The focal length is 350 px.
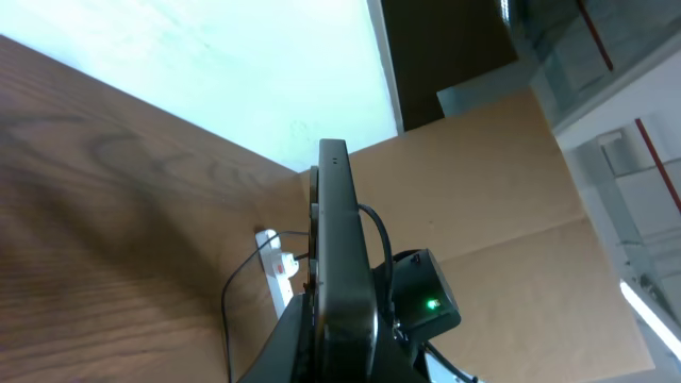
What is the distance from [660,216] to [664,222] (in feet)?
0.186

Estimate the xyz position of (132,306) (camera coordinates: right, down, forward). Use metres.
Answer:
(-0.233, 0.127, 0.379)

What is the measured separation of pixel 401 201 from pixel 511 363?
21.52 inches

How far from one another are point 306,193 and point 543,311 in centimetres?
80.1

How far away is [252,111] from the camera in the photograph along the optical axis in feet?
2.139

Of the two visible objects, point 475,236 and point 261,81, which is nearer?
point 261,81

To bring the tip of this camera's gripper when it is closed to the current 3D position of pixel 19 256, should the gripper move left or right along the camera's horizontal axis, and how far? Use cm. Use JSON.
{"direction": "left", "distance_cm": 27.3}

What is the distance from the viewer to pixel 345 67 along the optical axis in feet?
1.970

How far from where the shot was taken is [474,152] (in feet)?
3.421

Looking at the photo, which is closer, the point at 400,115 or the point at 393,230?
the point at 400,115

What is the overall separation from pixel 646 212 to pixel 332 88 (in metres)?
3.408

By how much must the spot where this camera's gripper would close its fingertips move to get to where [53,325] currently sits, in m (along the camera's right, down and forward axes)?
(-0.250, 0.082, 0.202)

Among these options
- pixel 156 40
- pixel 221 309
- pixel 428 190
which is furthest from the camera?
pixel 428 190

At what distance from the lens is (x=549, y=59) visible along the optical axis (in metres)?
3.178

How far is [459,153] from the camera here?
3.467 feet

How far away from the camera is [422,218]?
1.071 m

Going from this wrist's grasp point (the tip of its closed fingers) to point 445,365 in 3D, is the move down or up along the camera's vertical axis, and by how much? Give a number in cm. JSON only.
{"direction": "down", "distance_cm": 14.4}

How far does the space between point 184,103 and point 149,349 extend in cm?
36.8

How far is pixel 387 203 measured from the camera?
110.7cm

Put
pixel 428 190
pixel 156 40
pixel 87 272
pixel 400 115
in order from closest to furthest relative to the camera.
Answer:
1. pixel 87 272
2. pixel 156 40
3. pixel 400 115
4. pixel 428 190

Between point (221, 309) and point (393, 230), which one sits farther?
point (393, 230)

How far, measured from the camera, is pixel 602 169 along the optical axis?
10.131ft

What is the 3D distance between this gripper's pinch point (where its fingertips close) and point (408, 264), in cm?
22.0

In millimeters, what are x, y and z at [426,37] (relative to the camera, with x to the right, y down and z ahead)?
(250, -465, 1039)

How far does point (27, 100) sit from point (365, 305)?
1.436 feet

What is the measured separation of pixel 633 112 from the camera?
227.7 cm

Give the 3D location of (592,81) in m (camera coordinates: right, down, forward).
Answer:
(2.088, -0.927, 2.870)
